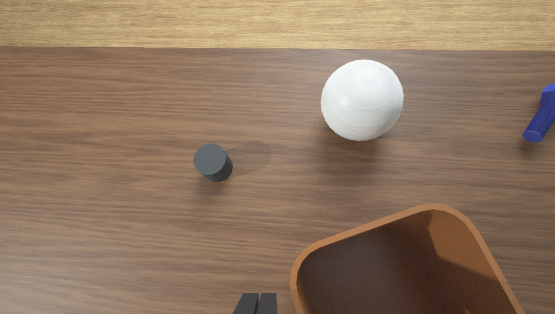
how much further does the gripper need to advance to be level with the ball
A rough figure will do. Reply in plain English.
The forward offset of the ball from the gripper's fingertips along the approach axis is 6 centimetres.
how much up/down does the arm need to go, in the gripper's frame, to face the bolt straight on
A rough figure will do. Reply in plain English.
In the wrist camera image, the vertical offset of the bolt from the gripper's pointing line is 9 centimetres up.
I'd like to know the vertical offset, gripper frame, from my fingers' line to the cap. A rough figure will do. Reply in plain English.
The vertical component of the cap's offset from the gripper axis, in the wrist image, is 6 centimetres up.
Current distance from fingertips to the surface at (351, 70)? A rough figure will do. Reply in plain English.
The separation between the fingertips and the surface at (351, 70) measures 15 centimetres.
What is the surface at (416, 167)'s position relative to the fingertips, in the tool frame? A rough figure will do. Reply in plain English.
The gripper-frame move from the fingertips to the surface at (416, 167) is 11 centimetres to the right, 6 centimetres up and 10 centimetres forward.
